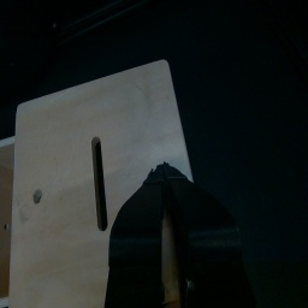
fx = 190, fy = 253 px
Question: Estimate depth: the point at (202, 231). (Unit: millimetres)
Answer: Roughly 73 millimeters.

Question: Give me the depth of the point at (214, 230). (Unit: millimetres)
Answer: Roughly 73 millimeters.

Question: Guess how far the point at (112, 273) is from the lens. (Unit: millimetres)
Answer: Roughly 71 millimeters.

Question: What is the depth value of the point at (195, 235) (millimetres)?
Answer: Roughly 72 millimeters.

